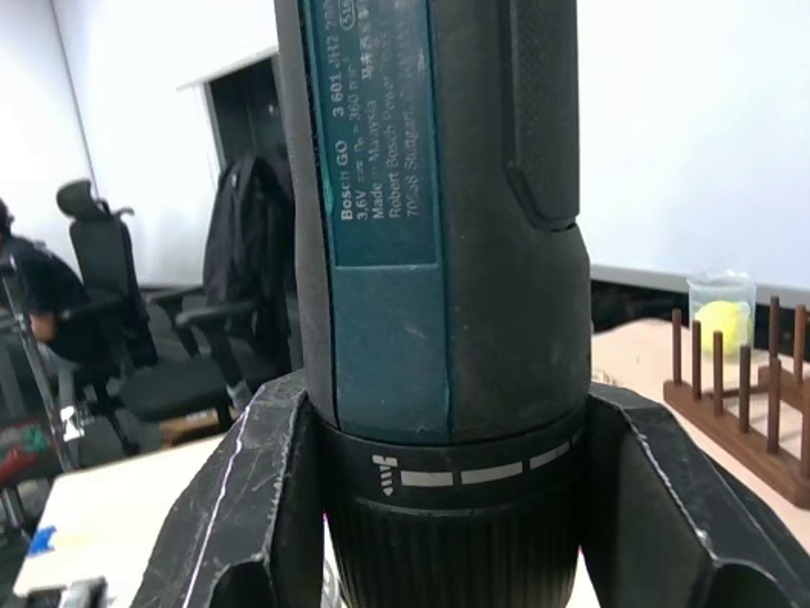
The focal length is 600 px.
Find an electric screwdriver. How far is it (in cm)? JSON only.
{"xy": [427, 72], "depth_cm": 6.3}
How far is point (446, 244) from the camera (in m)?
0.066
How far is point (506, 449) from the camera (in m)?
0.071
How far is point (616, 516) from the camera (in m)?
0.075
